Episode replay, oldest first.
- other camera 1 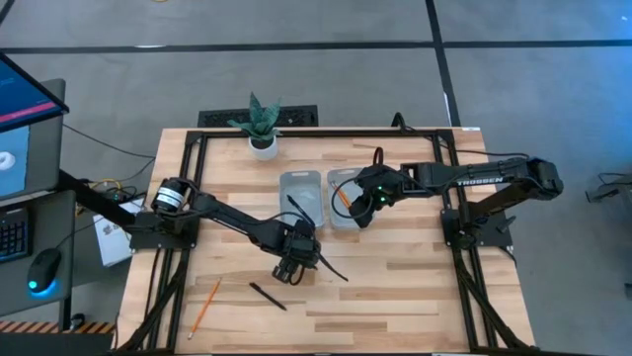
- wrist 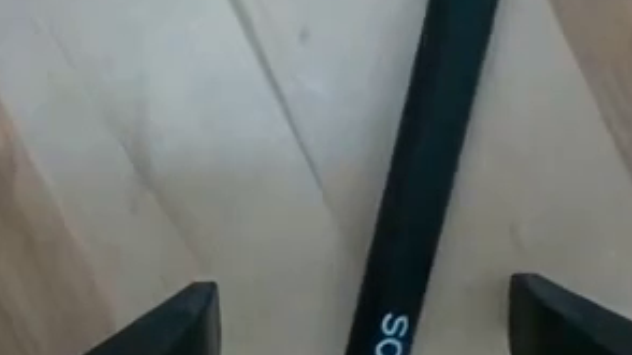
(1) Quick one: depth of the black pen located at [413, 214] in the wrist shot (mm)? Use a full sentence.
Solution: In camera coordinates, the black pen located at [413, 214] in the wrist shot has a depth of 105 mm.
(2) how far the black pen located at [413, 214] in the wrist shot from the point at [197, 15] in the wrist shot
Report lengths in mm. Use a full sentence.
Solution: As the crow flies, the black pen located at [413, 214] in the wrist shot to the point at [197, 15] in the wrist shot is 47 mm.
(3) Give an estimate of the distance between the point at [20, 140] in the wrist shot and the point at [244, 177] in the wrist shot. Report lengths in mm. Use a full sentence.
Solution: Measured point to point, the point at [20, 140] in the wrist shot and the point at [244, 177] in the wrist shot are 40 mm apart.
